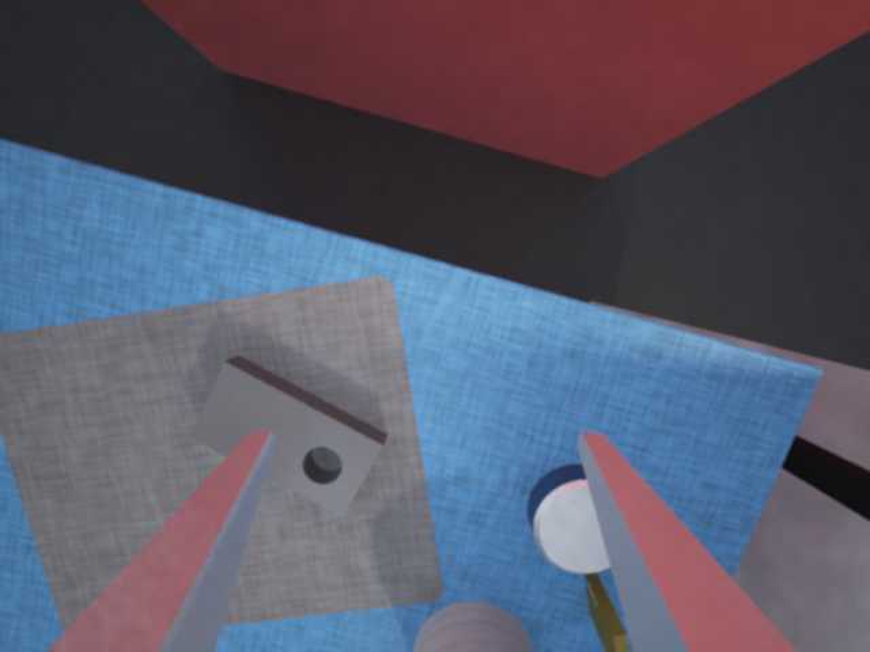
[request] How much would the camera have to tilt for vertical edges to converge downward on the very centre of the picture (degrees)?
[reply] about 9°
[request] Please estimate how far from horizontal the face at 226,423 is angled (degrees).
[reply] about 0°
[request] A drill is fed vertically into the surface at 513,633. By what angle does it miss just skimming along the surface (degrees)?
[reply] about 4°
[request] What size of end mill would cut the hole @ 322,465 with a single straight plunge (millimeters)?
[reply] about 33 mm
